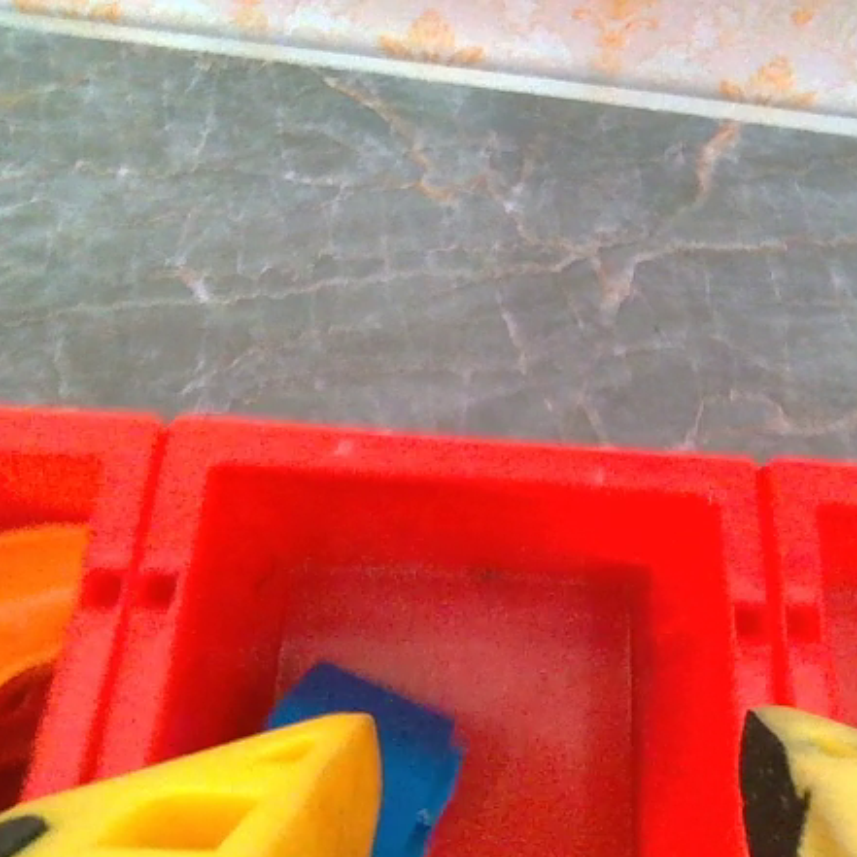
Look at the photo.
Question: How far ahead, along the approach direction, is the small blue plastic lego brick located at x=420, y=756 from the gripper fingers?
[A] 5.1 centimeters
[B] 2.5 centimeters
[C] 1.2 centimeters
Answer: [A]

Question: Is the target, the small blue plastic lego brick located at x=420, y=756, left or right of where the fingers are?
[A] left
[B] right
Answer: [A]

